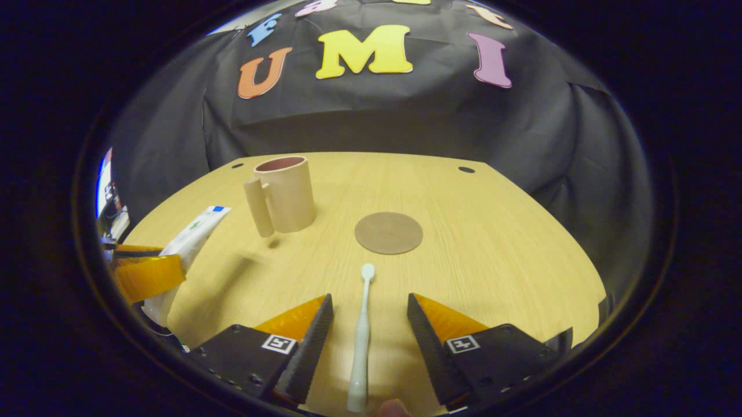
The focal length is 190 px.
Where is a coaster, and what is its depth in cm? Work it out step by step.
Pixel: (388, 232)
Edge pixels: (355, 229), (422, 237)
Size in pixels = sqrt((422 - 355)**2 + (237 - 229)**2) = 67 px
Actual size ~ 9.0 cm
Depth = focal length * actual size / size in pixels = 190 * 9.0 / 67 = 25.5 cm
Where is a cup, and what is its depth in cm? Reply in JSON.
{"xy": [284, 194], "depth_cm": 20.3}
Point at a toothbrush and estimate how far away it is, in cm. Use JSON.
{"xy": [360, 339], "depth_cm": 11.1}
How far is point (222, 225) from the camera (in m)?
0.253
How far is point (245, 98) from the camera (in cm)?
55.9
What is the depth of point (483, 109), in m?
0.458
